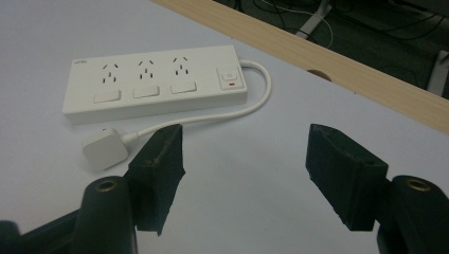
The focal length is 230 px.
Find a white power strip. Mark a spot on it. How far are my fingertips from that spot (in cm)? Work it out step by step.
Where the fingertips would meet: at (242, 140), depth ≈ 11.2 cm
White power strip: at (147, 84), depth ≈ 27.9 cm
Ahead = object depth - fingertip depth = 27.9 - 11.2 = 16.7 cm
Right of the fingertips ≈ -10.1 cm
Down from the fingertips ≈ -5.8 cm
Straight-line distance = sqrt(ahead^2 + right^2 + down^2) = sqrt(16.7^2 + (-10.1)^2 + (-5.8)^2) = 20.4 cm
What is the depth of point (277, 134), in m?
0.28
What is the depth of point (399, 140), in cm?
28.0
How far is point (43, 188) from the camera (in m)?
0.23
